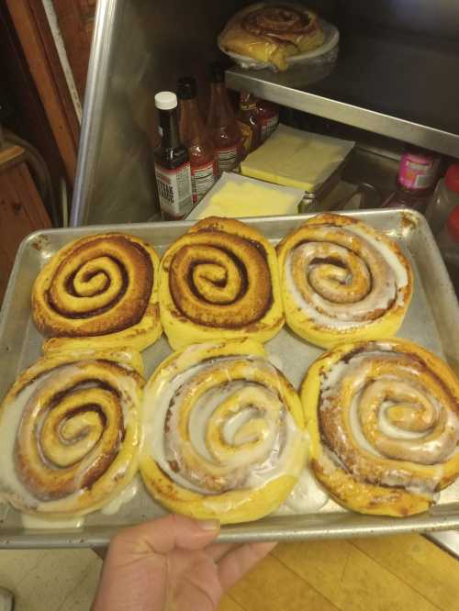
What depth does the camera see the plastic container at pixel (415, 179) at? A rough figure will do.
35 inches
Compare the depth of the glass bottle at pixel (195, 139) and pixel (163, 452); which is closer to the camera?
pixel (163, 452)
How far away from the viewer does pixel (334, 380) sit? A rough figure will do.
29 inches
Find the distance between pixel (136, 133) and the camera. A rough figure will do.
36 inches
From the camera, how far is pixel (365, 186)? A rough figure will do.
40 inches
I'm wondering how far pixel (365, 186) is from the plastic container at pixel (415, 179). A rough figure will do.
5 inches
